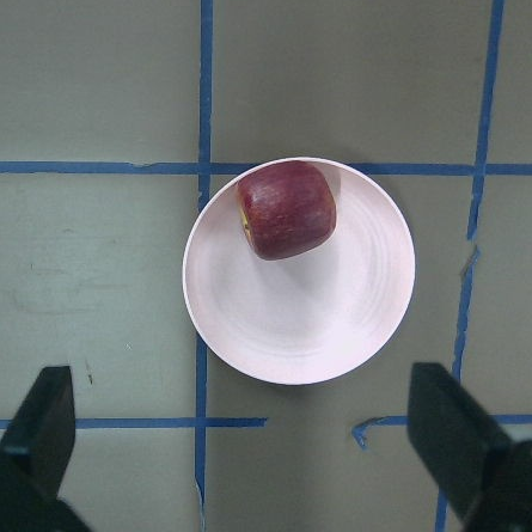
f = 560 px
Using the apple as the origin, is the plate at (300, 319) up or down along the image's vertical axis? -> down
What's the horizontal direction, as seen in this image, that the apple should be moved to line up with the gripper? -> left
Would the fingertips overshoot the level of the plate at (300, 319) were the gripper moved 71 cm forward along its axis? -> Yes.
